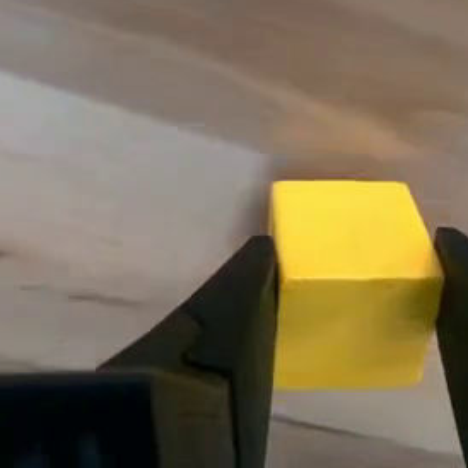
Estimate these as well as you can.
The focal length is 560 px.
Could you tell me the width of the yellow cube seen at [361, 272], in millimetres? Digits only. 27
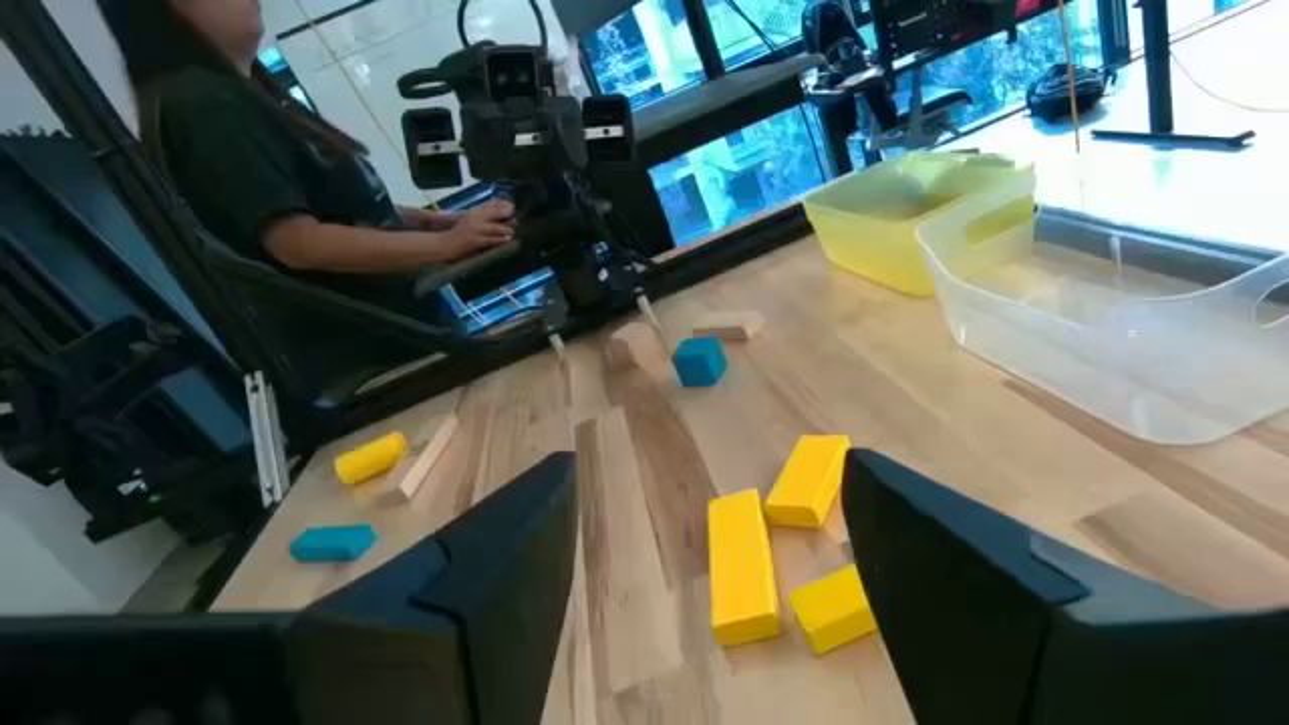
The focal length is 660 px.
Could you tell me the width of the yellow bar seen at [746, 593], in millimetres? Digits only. 29
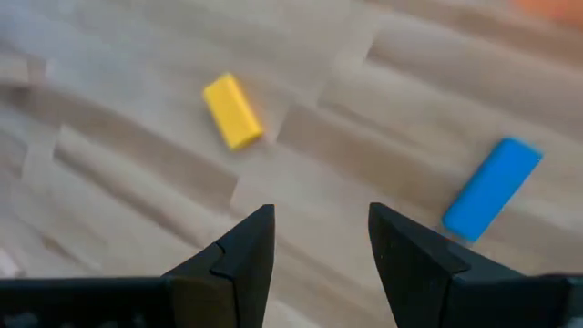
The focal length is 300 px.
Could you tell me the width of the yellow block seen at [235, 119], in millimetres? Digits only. 34
